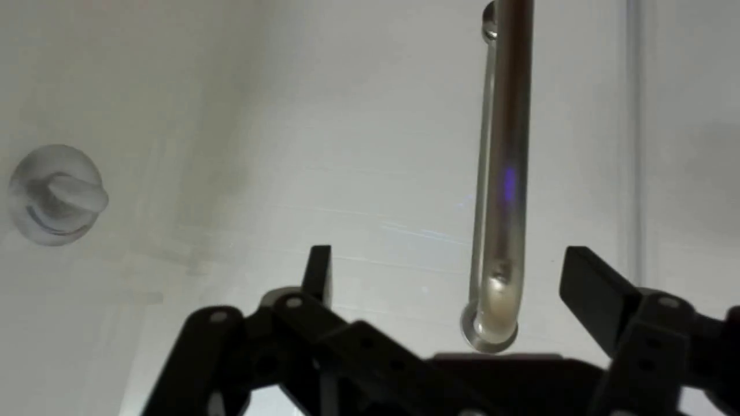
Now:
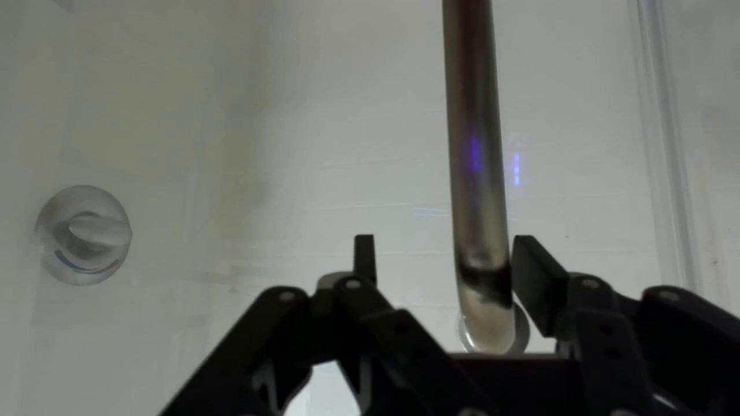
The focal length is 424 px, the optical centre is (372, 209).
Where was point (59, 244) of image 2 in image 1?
[32, 201]
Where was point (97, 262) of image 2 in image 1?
[66, 224]
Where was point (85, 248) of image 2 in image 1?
[56, 208]
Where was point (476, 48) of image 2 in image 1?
[518, 114]
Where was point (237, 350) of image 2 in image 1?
on the gripper
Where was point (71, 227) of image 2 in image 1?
[51, 186]
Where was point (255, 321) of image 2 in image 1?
on the gripper
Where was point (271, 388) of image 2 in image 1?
on the gripper
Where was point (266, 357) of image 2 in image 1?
on the gripper
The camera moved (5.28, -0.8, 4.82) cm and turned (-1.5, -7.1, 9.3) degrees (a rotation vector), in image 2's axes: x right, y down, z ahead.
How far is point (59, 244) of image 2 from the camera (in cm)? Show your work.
Match in image 1: (32, 201)
Lens distortion: small
Without the rotation = (32, 201) rotated by (1.5, 7.1, -9.3) degrees = (113, 237)
Shift in x = 113 - 59 = 54 px
Pixels from centre = 113 - 372 = -259 px
Depth = (focal length * move right - pixels from centre * move ahead) / shift = (424 * 5.28 - (-259) * 4.82) / 54 = (2238.72 - (-1248.38)) / 54 = 3487.1 / 54 = 64.6 cm
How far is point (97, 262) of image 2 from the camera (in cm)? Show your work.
Match in image 1: (66, 224)
Lens distortion: small
Without the rotation = (66, 224) rotated by (1.5, 7.1, -9.3) degrees = (145, 254)
Shift in x = 145 - 97 = 48 px
Pixels from centre = 145 - 372 = -227 px
Depth = (focal length * move right - pixels from centre * move ahead) / shift = (424 * 5.28 - (-227) * 4.82) / 48 = (2238.72 - (-1094.14)) / 48 = 3332.86 / 48 = 69.4 cm
